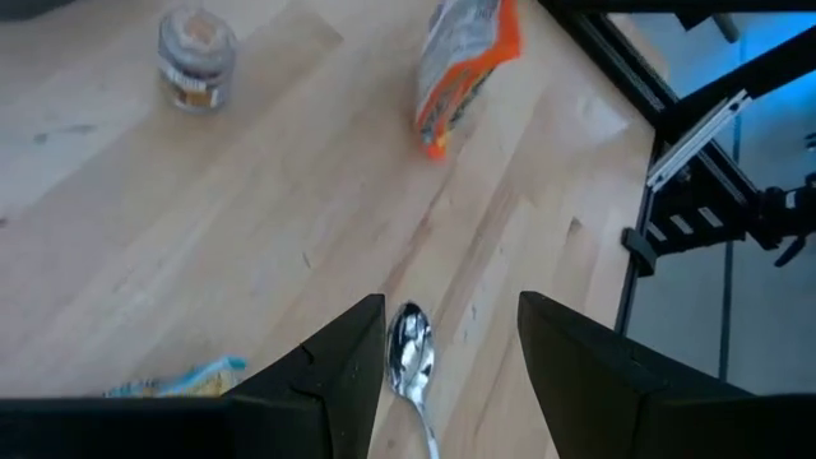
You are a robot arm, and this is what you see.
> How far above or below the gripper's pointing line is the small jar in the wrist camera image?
up: 68 mm
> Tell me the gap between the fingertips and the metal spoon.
around 173 mm
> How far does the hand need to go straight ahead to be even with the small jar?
around 147 mm
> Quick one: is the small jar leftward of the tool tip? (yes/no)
yes
